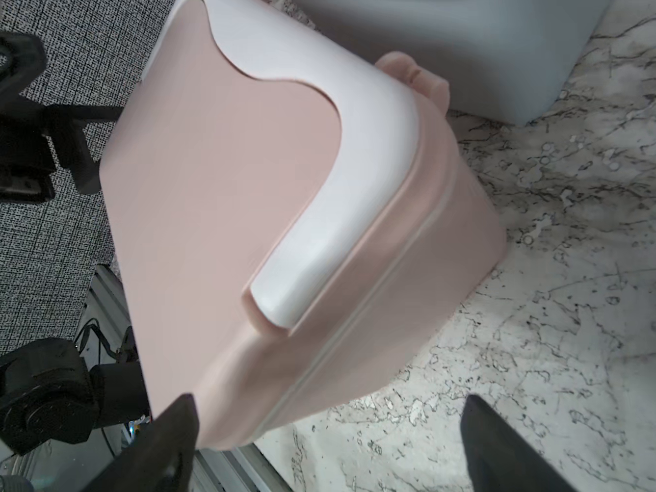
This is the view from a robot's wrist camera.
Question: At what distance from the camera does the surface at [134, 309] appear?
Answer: About 6.4 inches.

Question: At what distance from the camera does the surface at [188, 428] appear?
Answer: About 3.6 inches.

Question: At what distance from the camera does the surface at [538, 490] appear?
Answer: About 2.5 inches.

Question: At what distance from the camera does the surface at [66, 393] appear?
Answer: About 13.0 inches.

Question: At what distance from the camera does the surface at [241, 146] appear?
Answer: About 5.0 inches.

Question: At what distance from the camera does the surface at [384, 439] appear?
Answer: About 9.3 inches.

